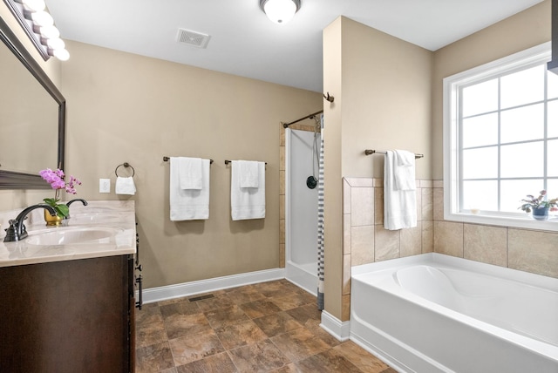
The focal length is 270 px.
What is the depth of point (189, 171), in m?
2.631
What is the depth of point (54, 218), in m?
1.647
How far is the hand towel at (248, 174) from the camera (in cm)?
293.8
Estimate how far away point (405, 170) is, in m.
2.133
